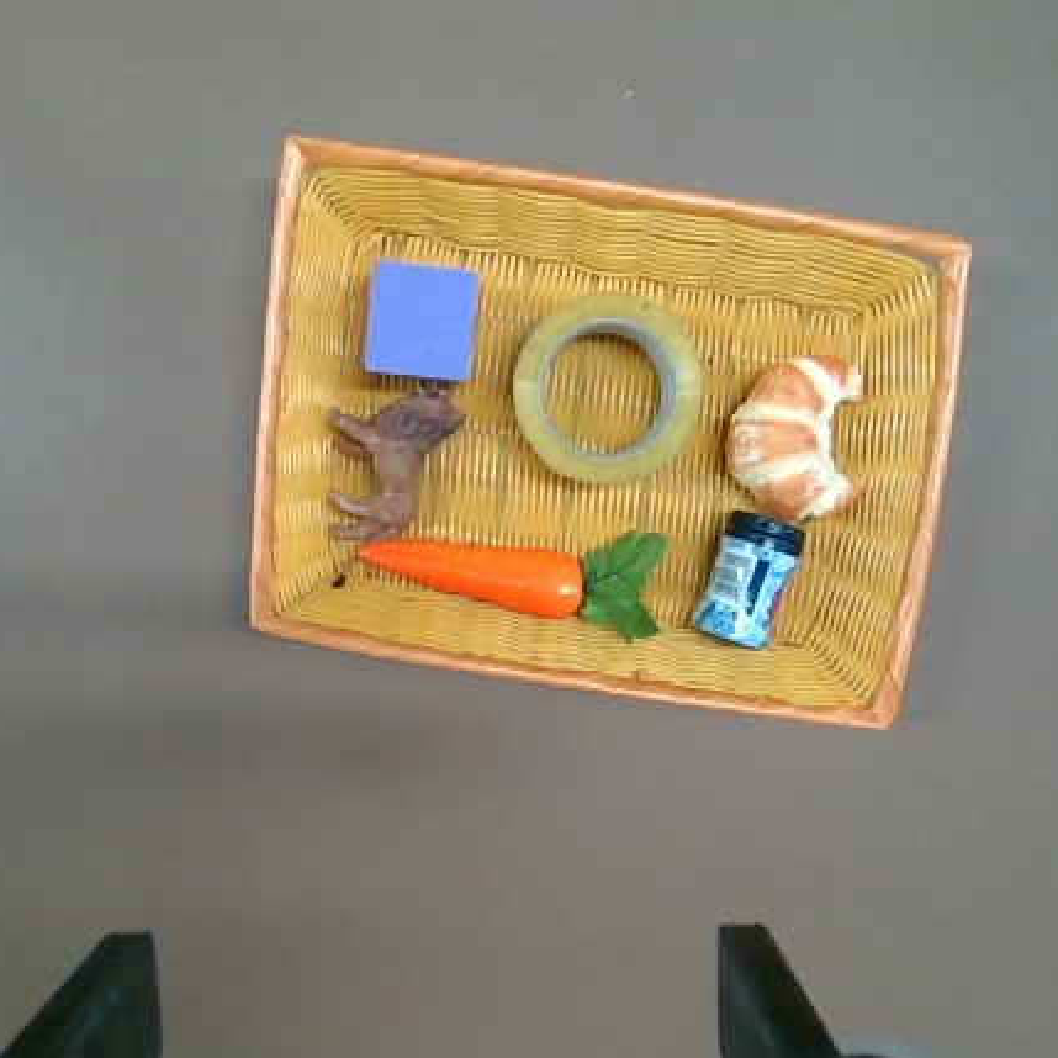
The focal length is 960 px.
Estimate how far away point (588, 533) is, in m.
0.618
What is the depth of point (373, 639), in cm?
57.1
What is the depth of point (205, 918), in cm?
65.5
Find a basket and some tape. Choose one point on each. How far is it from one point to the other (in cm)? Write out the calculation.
Basket: at (770, 284), depth ≈ 58.1 cm
Tape: at (605, 314), depth ≈ 55.4 cm
Offset across the image ≈ 10.7 cm
Depth offset = 58.1 − 55.4 = 2.7 cm
Distance = √(offset across the image² + depth offset²) = √(10.7² + 2.7²) = 11.0 cm
